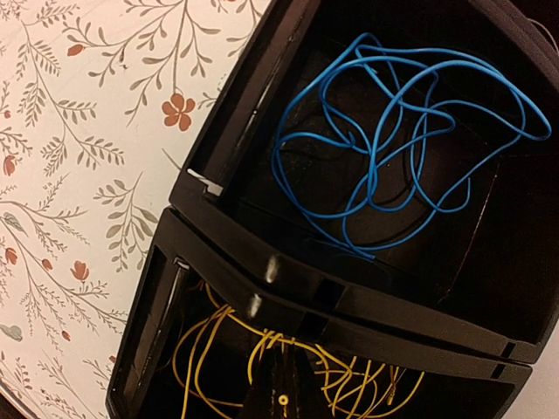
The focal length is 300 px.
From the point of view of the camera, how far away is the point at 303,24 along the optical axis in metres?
0.099

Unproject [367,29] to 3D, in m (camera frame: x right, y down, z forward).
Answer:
(0.040, -0.082, 0.116)

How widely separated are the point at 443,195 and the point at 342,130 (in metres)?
0.072

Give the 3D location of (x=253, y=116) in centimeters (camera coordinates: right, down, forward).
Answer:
(-0.9, -3.2, 10.1)

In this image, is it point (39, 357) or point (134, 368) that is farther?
point (39, 357)

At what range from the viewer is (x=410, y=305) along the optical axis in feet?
0.254

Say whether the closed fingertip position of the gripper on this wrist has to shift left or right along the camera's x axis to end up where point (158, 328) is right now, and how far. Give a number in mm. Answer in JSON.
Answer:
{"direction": "left", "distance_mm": 49}

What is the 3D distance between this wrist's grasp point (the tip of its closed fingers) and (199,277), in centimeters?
6.2

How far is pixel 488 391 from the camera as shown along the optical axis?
100mm

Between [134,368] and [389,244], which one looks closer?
[134,368]

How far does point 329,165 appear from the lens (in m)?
0.148

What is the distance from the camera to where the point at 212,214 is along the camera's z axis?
91 mm

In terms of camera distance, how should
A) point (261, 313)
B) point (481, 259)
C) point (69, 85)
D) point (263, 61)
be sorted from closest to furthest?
point (261, 313), point (263, 61), point (69, 85), point (481, 259)

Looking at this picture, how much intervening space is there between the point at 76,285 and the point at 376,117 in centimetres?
19.2

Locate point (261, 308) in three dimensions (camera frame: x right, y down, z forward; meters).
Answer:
(-0.005, 0.025, 0.071)

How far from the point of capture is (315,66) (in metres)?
0.140

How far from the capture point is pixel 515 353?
0.087 meters

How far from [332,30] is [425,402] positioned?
21.2cm

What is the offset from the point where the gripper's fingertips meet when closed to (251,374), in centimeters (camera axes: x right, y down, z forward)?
(-1.8, 4.5, 6.1)

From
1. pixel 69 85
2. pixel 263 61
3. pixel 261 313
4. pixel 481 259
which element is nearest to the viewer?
pixel 261 313

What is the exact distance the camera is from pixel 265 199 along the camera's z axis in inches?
5.72

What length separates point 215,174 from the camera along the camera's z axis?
103 millimetres

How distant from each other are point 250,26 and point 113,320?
18.0cm

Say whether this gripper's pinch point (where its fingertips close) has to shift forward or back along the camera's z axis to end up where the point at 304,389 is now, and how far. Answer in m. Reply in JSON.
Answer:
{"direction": "back", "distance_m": 0.026}

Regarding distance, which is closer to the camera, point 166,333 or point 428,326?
point 428,326

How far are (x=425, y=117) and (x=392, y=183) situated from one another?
0.042 metres

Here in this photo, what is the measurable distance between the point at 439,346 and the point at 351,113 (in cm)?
11.6
